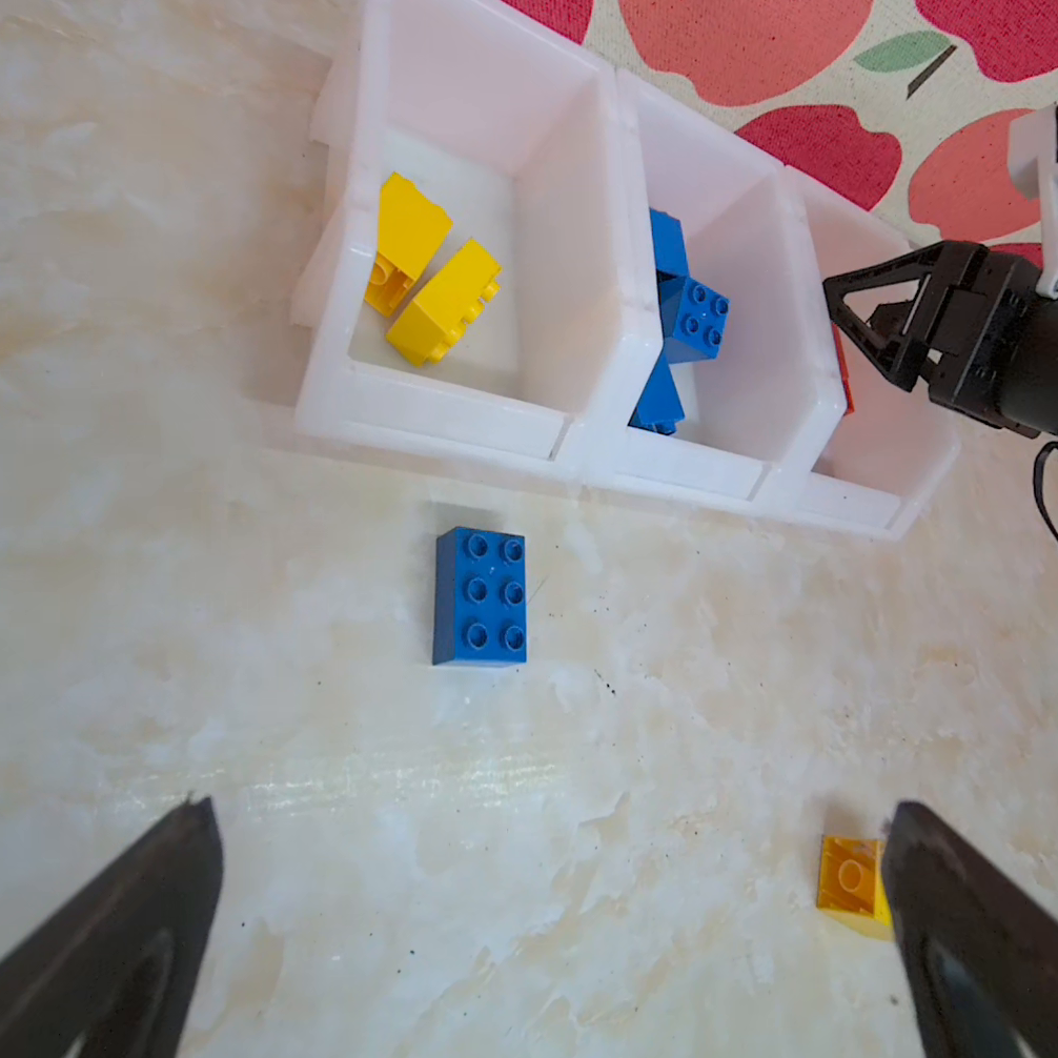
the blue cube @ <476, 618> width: 3.5 cm
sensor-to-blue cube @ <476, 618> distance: 27.1 cm
